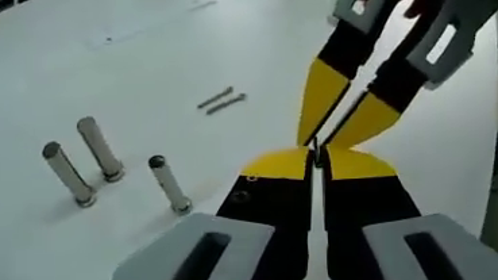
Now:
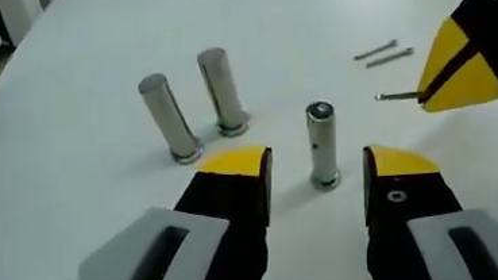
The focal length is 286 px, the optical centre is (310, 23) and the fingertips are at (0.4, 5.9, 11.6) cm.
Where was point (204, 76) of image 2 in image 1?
[84, 140]
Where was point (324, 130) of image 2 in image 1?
[162, 175]
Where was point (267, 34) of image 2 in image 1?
[131, 89]
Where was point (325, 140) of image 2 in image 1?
[167, 180]
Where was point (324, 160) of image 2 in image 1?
[172, 194]
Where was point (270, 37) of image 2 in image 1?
[134, 92]
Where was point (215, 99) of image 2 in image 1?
[95, 155]
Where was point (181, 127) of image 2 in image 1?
[77, 179]
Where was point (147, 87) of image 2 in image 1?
[48, 153]
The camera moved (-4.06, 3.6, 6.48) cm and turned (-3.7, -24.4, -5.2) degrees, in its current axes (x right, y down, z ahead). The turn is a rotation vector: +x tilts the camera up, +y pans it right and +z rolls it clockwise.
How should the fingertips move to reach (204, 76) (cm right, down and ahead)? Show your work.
Same point in image 1: (84, 140)
Lens distortion: too large to triangulate
Depth by eye: about 17.1 cm
Right of the camera: about -6.8 cm
Down from the camera: about 3.3 cm
From the fingertips = (right, down, depth) - fingertips = (-6.8, 3.3, 17.1) - (0.4, 5.9, 11.6) = (-7.2, -2.6, 5.5) cm
If I closed now, would that point be between the fingertips? no
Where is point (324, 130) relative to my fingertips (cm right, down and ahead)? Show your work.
Same point in image 1: (162, 175)
Lens distortion: too large to triangulate
Depth by eye: about 12.8 cm
Right of the camera: about 0.7 cm
Down from the camera: about 5.0 cm
From the fingertips = (right, down, depth) - fingertips = (0.7, 5.0, 12.8) - (0.4, 5.9, 11.6) = (0.3, -0.9, 1.2) cm
If I closed now, would that point be between the fingertips? maybe
